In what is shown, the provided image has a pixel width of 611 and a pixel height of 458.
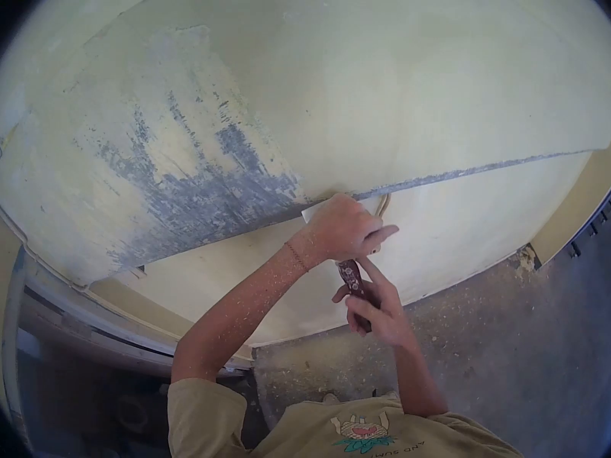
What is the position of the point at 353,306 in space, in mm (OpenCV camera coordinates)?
(64, 104, 298)

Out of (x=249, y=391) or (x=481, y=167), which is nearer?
(x=481, y=167)

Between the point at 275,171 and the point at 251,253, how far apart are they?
289 mm

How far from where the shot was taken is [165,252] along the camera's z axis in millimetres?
341

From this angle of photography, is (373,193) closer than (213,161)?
No

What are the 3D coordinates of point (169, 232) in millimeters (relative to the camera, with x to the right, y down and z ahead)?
(-202, 4, 309)

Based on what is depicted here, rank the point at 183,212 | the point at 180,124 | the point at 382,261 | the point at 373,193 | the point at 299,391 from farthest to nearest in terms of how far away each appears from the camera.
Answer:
1. the point at 299,391
2. the point at 382,261
3. the point at 373,193
4. the point at 183,212
5. the point at 180,124

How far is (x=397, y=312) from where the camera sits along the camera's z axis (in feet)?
0.942

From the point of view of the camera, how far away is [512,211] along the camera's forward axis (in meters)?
0.855

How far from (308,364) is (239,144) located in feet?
4.666

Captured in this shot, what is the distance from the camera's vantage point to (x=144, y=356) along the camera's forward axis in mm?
603

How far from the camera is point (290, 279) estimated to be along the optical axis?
0.290 metres

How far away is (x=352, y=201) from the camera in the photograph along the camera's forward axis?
286 mm

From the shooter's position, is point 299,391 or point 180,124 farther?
point 299,391

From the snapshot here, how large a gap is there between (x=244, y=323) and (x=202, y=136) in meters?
0.226

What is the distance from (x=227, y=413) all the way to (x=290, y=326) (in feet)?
3.525

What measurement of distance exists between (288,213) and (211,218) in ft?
0.363

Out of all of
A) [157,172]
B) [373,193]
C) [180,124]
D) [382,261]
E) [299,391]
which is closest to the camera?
[180,124]

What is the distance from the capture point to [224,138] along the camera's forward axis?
22.3cm

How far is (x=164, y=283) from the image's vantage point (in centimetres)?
51.1

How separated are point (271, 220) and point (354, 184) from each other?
0.426 ft

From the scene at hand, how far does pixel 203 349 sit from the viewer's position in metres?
0.253

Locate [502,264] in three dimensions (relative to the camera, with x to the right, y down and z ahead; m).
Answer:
(1.594, 0.287, 1.402)
